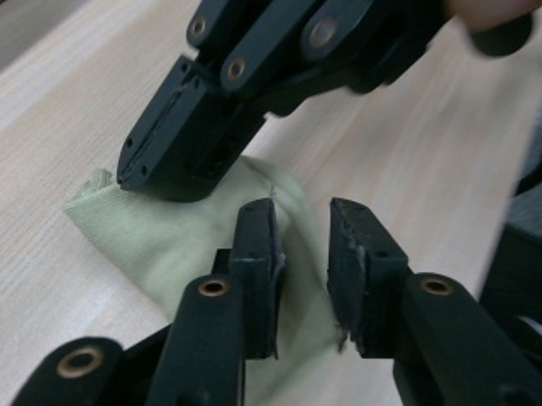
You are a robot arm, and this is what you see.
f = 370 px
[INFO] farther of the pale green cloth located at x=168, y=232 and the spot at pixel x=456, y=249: The spot at pixel x=456, y=249
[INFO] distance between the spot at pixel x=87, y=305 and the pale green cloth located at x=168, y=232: 47 millimeters
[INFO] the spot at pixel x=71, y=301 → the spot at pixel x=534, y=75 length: 235 millimeters
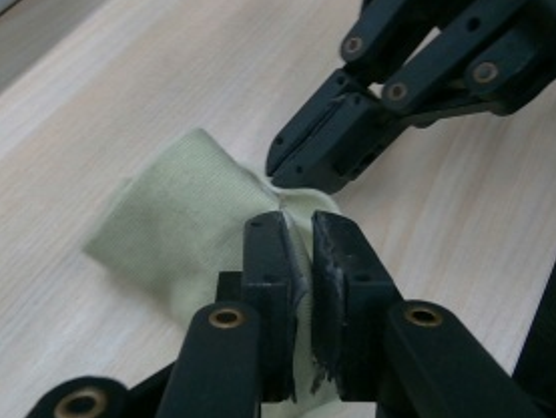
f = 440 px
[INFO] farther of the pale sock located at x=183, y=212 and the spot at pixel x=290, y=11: The spot at pixel x=290, y=11
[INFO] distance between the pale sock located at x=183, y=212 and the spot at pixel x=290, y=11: 149 millimeters
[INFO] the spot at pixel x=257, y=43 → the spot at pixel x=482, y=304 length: 141 millimeters
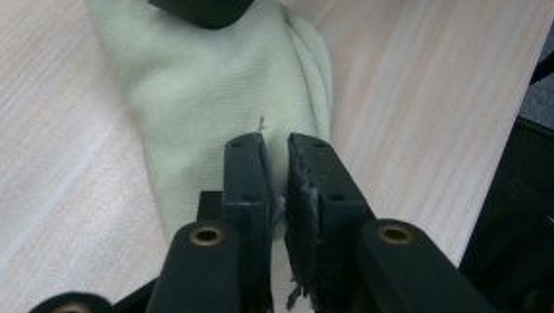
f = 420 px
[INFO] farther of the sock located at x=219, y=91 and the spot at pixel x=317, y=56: The spot at pixel x=317, y=56
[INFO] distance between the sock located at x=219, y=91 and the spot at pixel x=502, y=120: 105 millimeters
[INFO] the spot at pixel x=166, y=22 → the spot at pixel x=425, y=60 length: 98 millimeters
